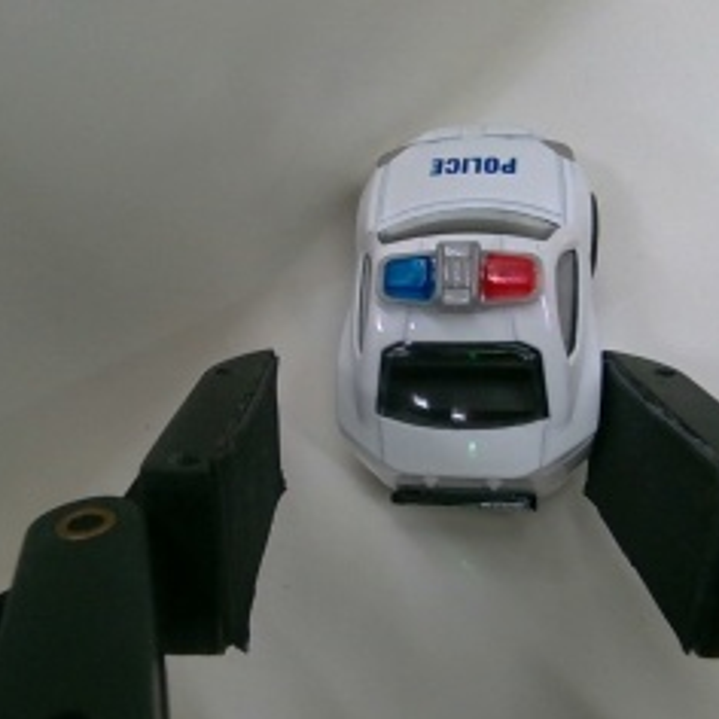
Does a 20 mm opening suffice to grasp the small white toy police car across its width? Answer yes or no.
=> no
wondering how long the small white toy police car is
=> 57 mm
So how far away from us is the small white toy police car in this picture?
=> 92 mm
